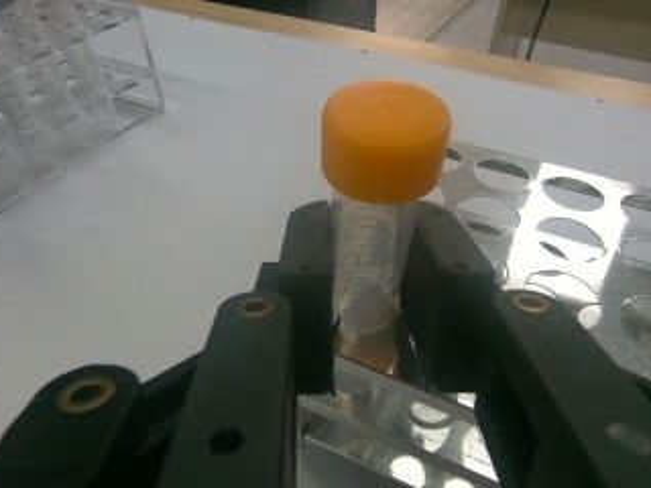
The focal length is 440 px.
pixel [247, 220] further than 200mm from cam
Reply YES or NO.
YES.
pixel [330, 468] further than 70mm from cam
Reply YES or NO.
YES.
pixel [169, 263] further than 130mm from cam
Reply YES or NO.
YES.
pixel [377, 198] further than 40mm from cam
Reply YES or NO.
YES.
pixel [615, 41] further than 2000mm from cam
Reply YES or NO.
NO.
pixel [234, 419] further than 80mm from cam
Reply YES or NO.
NO.
